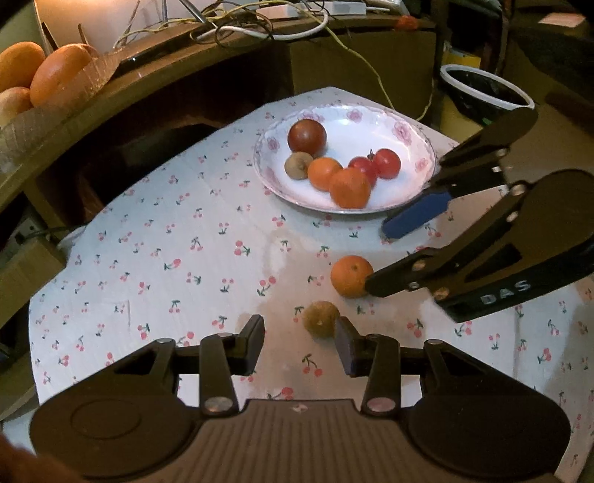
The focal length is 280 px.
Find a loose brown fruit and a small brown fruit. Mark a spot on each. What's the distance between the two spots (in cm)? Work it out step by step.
Loose brown fruit: at (320, 318), depth ≈ 17.6 cm
Small brown fruit: at (297, 165), depth ≈ 24.7 cm
Gap across the image ≈ 12.6 cm
Depth gap = 24.7 − 17.6 = 7.1 cm
Distance = √(gap across the image² + depth gap²) = √(12.6² + 7.1²) = 14.5 cm
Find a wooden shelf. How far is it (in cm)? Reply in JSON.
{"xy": [148, 77], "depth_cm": 22.4}
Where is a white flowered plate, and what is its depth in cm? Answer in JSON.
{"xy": [408, 148], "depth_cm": 26.5}
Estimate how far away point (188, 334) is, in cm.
19.6
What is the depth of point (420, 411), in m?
0.052
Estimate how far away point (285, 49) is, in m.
0.327
